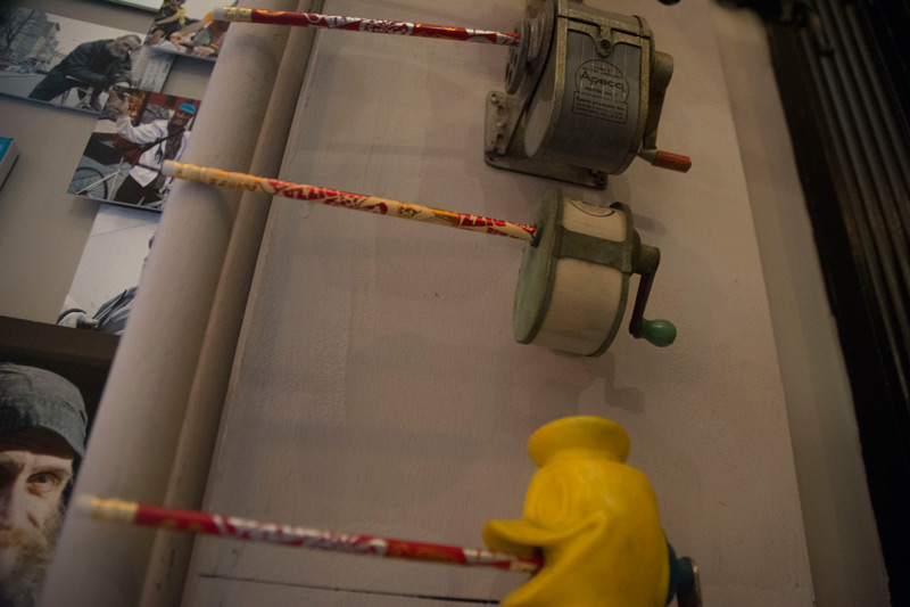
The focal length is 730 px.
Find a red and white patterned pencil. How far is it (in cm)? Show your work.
Location: (296, 536)
Edges: (77, 506), (542, 564)
Span in pixels = sqrt((542 - 77)^2 + (564 - 506)^2) = 469 px
Physical span: about 15.6 cm
Depth = focal length * physical span / span in pixels = 730 * 15.6 / 469 = 24.3 cm
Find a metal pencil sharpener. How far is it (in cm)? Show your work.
Location: (584, 278)
Edges: (578, 201), (589, 355)
Span in pixels = sqrt((589 - 578)^2 + (355 - 201)^2) = 154 px
Physical span: about 7.1 cm
Depth = focal length * physical span / span in pixels = 730 * 7.1 / 154 = 33.7 cm
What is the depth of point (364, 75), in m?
0.438
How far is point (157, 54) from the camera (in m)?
0.484
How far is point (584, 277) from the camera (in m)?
0.330
